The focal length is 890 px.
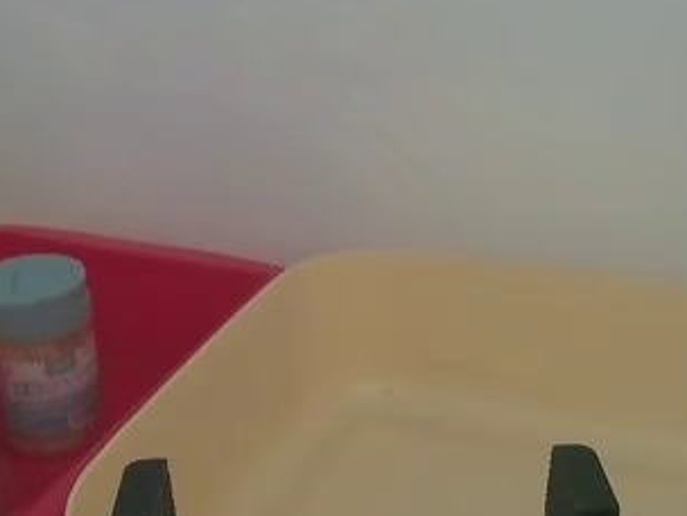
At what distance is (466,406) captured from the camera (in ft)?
1.39

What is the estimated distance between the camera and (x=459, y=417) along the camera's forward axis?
0.42 m

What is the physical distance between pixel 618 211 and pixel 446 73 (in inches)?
3.81

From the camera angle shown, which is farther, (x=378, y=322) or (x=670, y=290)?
(x=378, y=322)

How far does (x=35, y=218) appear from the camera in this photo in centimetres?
51.5

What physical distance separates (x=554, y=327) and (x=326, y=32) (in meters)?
0.17

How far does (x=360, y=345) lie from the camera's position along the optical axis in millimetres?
439

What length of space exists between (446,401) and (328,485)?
3.00 inches

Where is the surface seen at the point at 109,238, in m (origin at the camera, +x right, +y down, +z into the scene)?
(-0.122, -0.010, 0.462)

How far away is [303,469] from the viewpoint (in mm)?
396

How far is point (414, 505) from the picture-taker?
0.37m

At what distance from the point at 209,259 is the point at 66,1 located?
0.497 feet

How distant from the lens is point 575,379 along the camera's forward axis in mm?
398

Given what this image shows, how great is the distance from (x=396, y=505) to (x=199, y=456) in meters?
0.09

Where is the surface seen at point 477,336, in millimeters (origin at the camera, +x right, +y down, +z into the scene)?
(62, 37, 414)

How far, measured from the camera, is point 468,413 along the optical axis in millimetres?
422

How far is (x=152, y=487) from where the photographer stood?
16.0cm

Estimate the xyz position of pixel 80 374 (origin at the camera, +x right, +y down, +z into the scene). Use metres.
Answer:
(-0.118, 0.052, 0.393)

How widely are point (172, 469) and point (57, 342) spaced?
95mm

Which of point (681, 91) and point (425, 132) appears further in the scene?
point (425, 132)
